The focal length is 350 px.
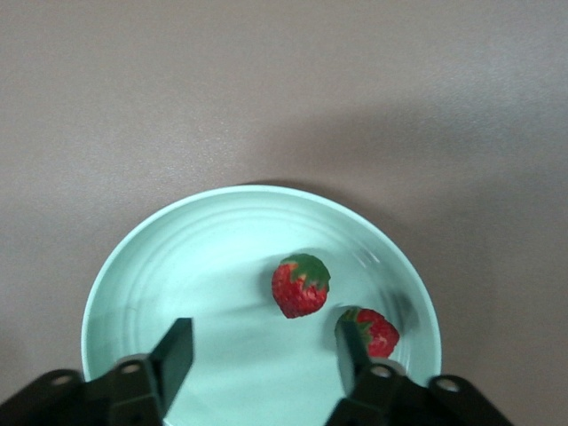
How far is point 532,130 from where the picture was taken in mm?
187

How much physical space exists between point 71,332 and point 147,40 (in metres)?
0.184

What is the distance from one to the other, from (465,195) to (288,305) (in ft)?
0.385

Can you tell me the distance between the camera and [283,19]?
0.182 m

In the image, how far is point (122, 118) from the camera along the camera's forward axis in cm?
19.3

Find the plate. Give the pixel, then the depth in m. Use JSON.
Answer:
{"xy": [178, 267], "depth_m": 0.200}

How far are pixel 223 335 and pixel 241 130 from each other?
12.3 cm

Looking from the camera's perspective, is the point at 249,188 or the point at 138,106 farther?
the point at 138,106

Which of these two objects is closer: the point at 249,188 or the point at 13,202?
the point at 249,188

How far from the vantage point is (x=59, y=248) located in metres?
0.209

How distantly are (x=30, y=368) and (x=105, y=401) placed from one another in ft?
0.567

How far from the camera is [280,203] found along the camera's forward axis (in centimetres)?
18.3

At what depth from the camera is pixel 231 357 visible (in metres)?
0.211

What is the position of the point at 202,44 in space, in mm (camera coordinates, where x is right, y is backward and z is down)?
(-45, -185, -93)

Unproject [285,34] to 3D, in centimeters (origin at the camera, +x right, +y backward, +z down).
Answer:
(-0.1, -18.3, -9.8)

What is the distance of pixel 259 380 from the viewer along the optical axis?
21.3 centimetres

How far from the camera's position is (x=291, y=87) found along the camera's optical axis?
0.188 meters
